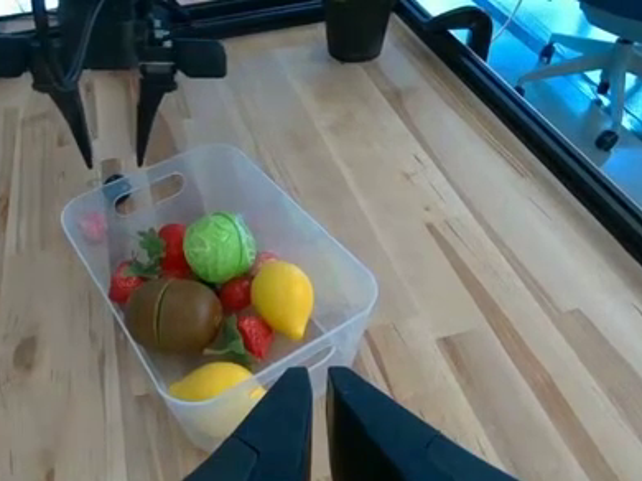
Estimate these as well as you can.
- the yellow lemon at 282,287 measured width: 4.2 cm
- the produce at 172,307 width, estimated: 6.6 cm
